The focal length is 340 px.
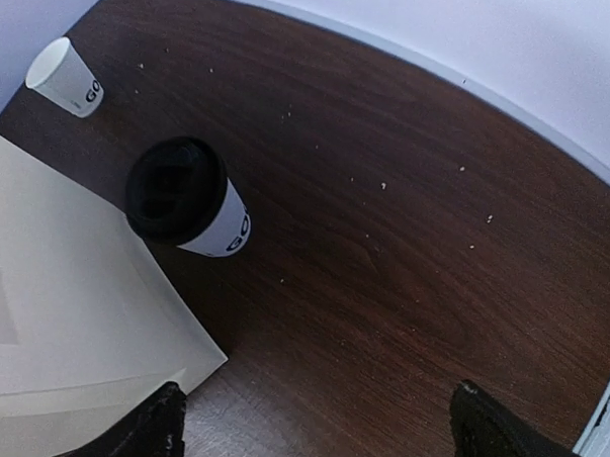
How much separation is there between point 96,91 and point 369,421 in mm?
560

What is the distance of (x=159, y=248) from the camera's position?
35.5 cm

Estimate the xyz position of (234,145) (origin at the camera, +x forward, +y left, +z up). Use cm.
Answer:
(37.7, 8.1, 9.4)

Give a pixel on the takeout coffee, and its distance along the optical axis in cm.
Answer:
(186, 197), 22.3 cm

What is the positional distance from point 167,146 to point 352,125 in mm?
201

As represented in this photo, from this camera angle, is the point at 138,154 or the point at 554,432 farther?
the point at 138,154

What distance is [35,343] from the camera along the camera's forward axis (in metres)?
0.123

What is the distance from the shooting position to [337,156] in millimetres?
352

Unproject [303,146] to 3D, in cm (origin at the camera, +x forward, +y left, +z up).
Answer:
(36.2, 0.1, 8.8)

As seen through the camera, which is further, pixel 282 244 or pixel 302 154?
pixel 302 154

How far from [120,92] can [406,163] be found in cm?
42.4

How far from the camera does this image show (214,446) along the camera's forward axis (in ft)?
0.937

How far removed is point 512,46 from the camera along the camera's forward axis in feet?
0.934

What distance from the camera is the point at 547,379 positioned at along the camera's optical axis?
9.91 inches

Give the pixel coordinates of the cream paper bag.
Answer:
(55,316)

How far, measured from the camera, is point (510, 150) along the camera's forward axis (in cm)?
32.3

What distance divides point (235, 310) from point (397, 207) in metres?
0.186

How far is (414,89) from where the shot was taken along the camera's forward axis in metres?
0.363

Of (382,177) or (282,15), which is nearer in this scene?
(382,177)
